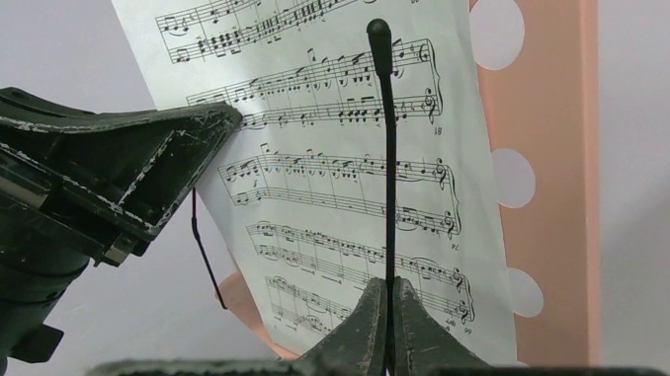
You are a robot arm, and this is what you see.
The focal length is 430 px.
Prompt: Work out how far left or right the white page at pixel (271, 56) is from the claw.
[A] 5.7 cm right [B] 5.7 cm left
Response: [B]

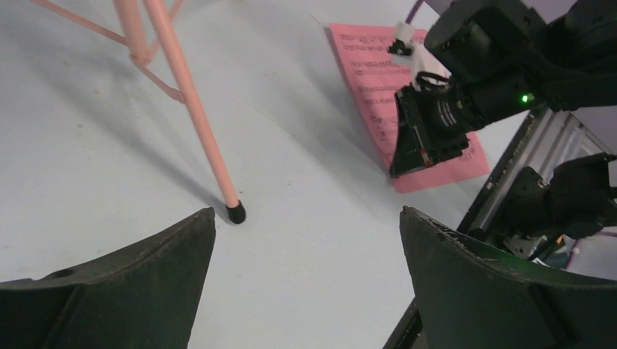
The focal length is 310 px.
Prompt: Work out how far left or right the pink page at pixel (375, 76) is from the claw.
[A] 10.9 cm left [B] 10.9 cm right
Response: [B]

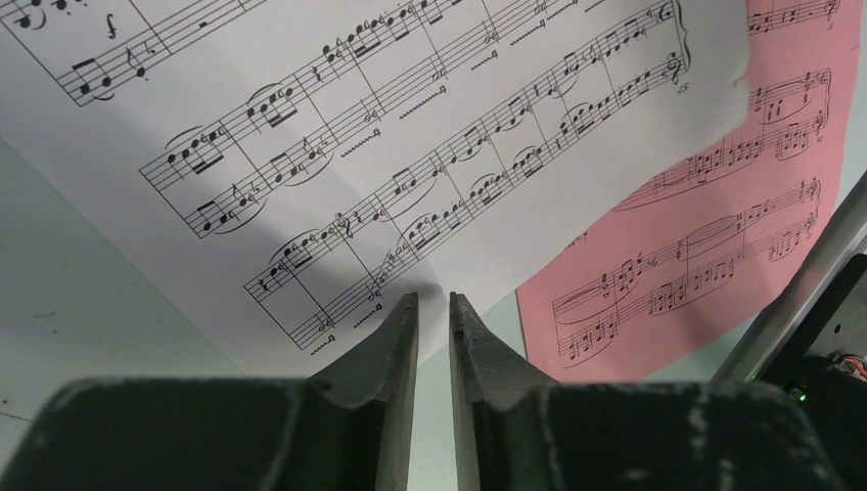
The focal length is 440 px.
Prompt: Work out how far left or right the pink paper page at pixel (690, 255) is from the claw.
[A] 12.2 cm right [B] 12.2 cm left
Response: [A]

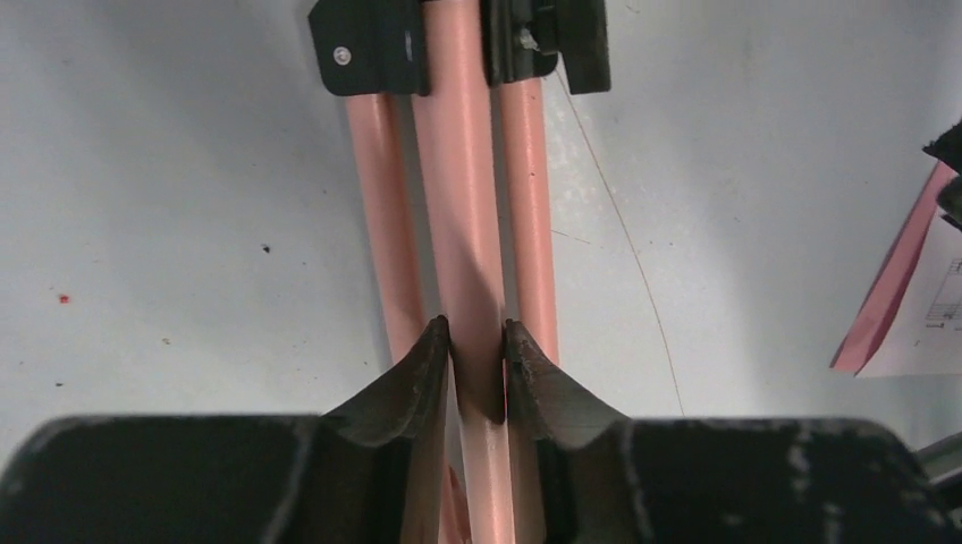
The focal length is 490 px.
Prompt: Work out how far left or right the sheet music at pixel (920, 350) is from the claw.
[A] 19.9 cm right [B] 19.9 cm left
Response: [A]

